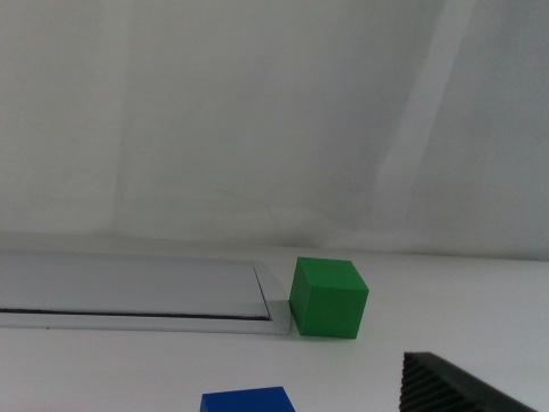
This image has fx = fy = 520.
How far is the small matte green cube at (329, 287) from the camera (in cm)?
45.1
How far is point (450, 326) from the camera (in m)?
0.475
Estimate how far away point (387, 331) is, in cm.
45.6
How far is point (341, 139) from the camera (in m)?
0.551
